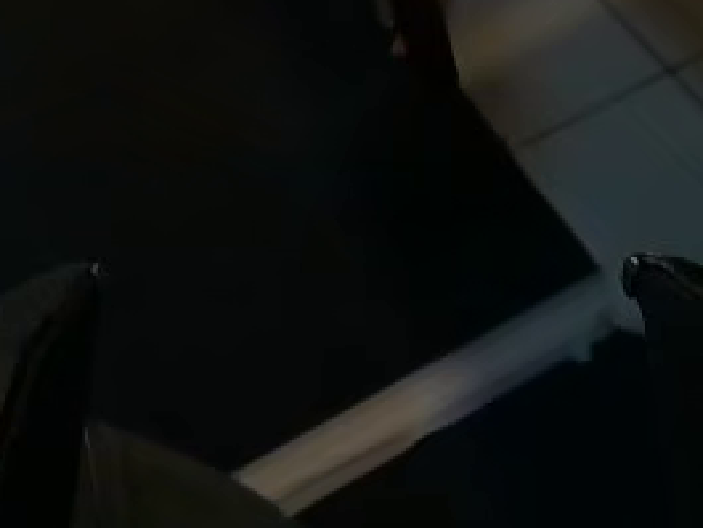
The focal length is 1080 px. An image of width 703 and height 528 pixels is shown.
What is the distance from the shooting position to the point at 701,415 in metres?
0.100

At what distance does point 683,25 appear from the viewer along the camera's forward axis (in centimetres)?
111.9

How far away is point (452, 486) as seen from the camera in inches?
36.33

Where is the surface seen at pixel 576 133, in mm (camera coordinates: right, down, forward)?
(223, -131, 1079)

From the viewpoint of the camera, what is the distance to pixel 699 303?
100mm

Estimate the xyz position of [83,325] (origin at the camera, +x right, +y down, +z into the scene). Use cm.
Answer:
(-2.5, 0.6, 10.1)

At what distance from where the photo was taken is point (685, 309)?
0.102 m

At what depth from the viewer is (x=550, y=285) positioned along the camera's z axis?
3.275 feet

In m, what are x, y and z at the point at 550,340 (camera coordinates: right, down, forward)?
(0.172, 0.065, 0.971)

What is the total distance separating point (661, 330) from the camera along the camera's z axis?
10.8 centimetres

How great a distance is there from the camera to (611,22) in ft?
3.756

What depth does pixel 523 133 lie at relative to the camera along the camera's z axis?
109.5 centimetres
